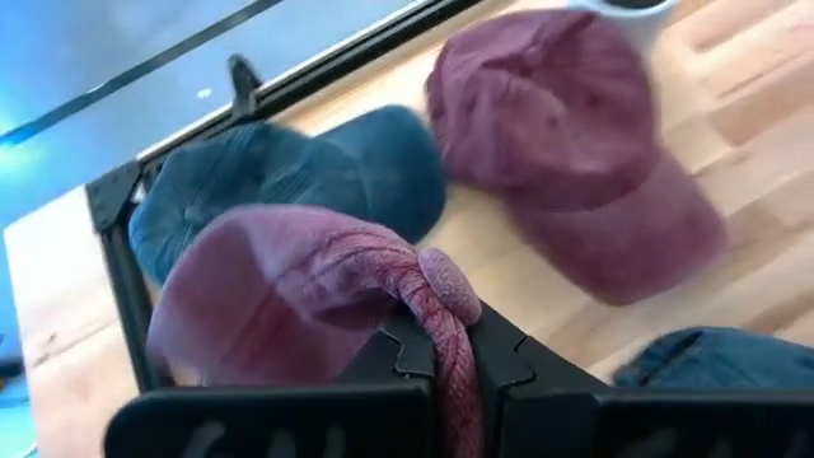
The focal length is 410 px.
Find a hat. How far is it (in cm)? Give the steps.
Pixel: (543, 112)
Endpoints: (497, 194), (655, 115)
Size in the image = √((655 − 497)² + (194 − 115)²) = 177 px
True size ≈ 13.0 cm
Depth = focal length × true size ÷ size in the image = 410 × 13.0 ÷ 177 = 30.1 cm
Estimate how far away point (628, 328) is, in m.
0.321
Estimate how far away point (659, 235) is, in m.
0.298
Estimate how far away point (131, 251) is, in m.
0.395
